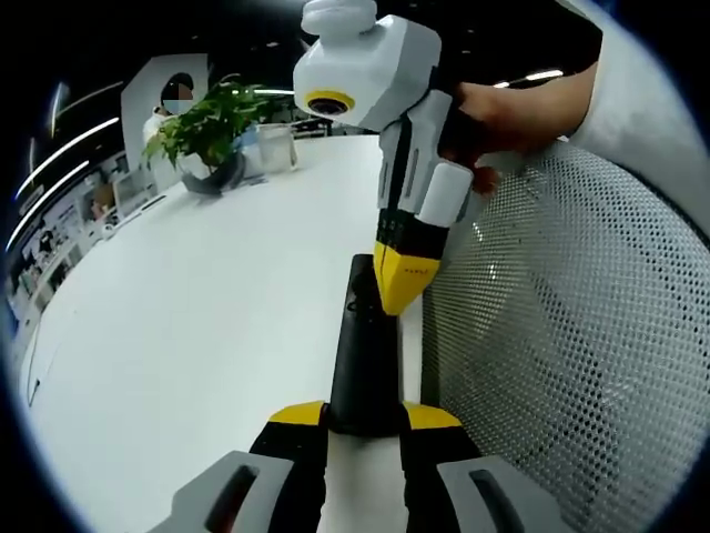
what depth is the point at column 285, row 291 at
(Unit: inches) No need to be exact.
Around 8 inches.
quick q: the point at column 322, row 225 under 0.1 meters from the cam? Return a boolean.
false
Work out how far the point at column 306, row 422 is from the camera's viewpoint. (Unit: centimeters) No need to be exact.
I'd say 8 centimeters.
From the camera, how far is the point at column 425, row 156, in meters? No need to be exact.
It's about 0.09 meters away.
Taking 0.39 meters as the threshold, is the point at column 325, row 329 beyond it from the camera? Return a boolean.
false
